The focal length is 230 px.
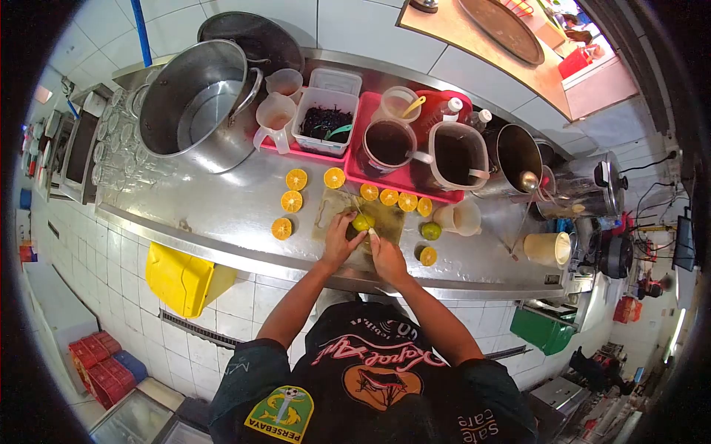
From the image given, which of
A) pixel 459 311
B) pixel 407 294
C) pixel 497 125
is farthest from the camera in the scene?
pixel 459 311

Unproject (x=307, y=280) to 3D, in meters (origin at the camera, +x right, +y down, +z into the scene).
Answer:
(-0.125, 0.151, 0.507)

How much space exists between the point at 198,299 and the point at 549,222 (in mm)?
1596

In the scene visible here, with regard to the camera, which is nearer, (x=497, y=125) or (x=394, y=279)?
(x=394, y=279)

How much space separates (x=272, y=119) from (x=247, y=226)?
11.99 inches

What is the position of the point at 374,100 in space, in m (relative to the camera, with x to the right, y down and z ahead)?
(0.039, -0.331, 0.591)

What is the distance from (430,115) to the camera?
1.818 ft

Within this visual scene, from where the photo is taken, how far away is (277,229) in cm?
57.6

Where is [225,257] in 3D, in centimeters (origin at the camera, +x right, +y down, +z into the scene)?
(-39.4, 12.1, 57.2)

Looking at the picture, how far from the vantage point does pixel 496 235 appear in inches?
27.95

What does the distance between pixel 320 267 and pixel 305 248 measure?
0.096 meters

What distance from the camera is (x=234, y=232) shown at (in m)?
0.579

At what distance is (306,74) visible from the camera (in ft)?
1.722

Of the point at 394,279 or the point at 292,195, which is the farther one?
the point at 292,195

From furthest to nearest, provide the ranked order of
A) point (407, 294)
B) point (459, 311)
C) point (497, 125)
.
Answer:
point (459, 311) → point (497, 125) → point (407, 294)

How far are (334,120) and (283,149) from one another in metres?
0.175

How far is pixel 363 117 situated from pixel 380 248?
0.354 meters

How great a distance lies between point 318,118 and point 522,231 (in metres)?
0.840

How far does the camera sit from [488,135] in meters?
0.592

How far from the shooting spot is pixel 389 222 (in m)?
0.636

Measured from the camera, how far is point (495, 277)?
0.702 meters

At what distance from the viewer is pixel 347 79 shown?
21.39 inches
